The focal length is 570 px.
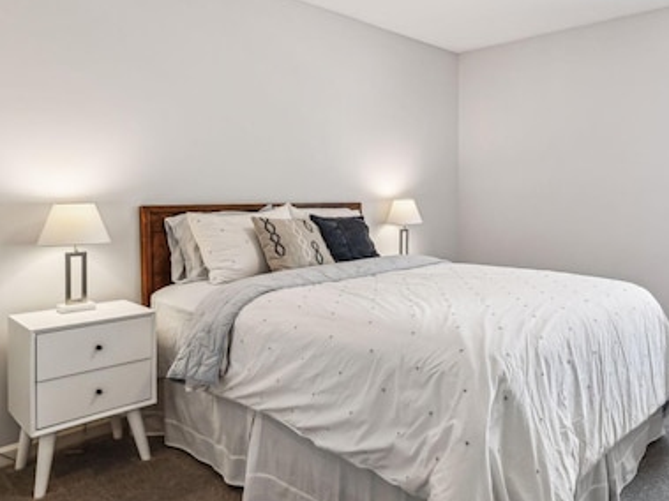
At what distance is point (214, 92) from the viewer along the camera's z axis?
3420 mm

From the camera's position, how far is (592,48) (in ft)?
13.0

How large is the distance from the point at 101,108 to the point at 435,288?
6.23 feet

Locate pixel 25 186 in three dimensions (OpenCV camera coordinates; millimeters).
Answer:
(-1375, -305, 2822)

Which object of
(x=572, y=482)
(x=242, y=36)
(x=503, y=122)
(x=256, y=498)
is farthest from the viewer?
(x=503, y=122)

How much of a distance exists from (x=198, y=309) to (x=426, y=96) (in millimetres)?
2895

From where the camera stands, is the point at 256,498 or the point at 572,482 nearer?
the point at 572,482

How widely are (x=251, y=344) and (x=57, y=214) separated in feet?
3.49

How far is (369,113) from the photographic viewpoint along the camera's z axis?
428cm

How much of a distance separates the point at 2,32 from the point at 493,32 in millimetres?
3217

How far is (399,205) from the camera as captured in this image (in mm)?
4300

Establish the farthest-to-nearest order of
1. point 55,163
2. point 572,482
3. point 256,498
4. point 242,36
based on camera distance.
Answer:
point 242,36, point 55,163, point 256,498, point 572,482

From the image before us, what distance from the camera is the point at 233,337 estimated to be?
96.4 inches

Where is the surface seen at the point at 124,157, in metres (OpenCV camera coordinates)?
(-1.06, -0.49, 3.12)

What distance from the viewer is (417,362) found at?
5.74 ft

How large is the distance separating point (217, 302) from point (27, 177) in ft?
3.55

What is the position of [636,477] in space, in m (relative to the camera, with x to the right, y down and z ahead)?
(1.25, 0.94, 2.29)

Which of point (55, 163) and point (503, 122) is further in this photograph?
point (503, 122)

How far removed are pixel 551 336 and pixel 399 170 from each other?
9.24 feet

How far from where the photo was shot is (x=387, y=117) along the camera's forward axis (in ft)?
14.4

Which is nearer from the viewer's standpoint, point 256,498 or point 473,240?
point 256,498

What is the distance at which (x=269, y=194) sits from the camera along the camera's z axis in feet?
12.2

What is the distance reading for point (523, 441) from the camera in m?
1.59
